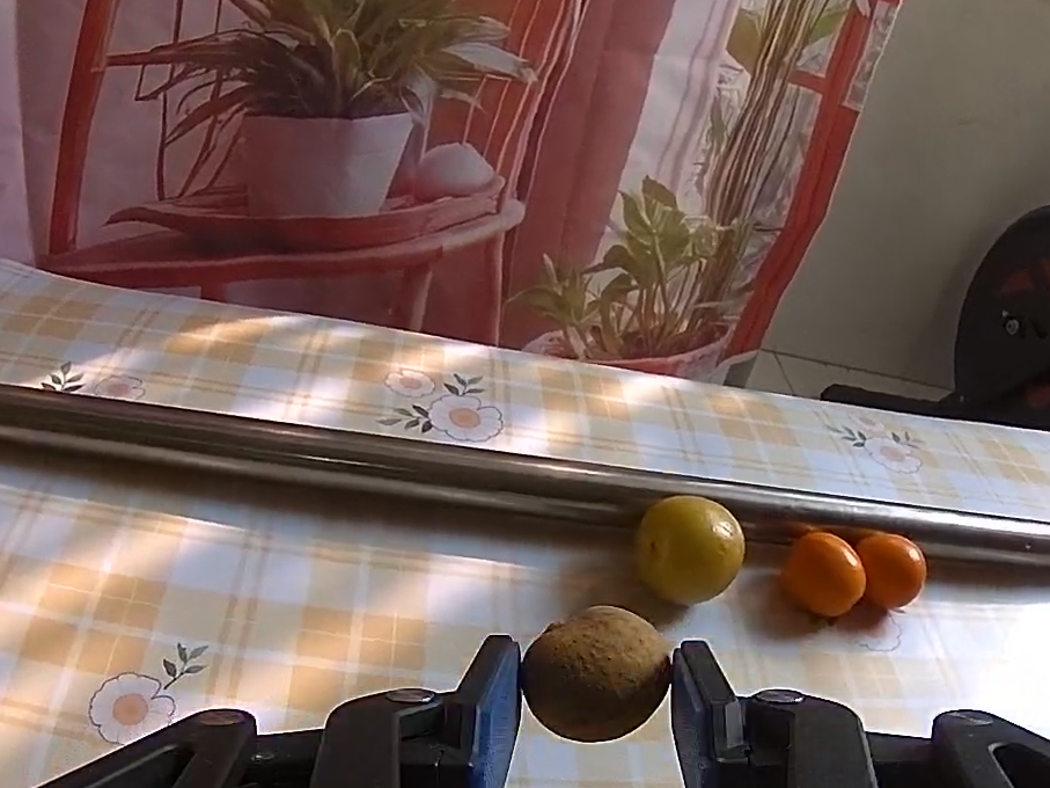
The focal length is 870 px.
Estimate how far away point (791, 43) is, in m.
0.859
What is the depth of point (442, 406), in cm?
45.2
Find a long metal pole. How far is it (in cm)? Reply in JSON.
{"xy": [376, 443], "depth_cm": 37.0}
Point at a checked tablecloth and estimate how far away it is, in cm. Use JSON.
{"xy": [29, 597], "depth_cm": 28.3}
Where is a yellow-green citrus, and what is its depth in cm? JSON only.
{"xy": [691, 547], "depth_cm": 35.8}
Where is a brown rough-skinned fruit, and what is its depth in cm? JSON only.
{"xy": [596, 675], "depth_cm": 14.0}
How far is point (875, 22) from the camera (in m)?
0.926
